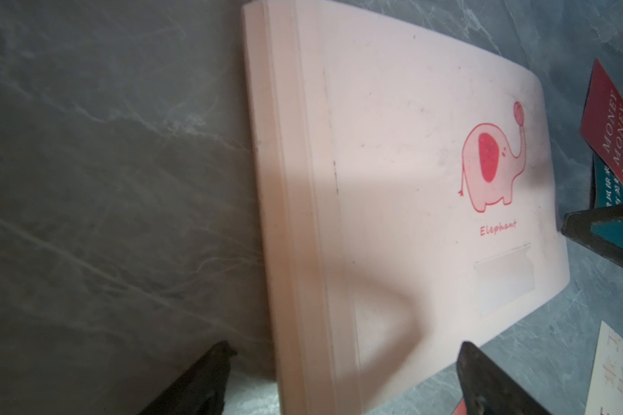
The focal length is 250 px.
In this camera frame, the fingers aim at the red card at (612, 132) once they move up.
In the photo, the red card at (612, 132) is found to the right of the gripper.
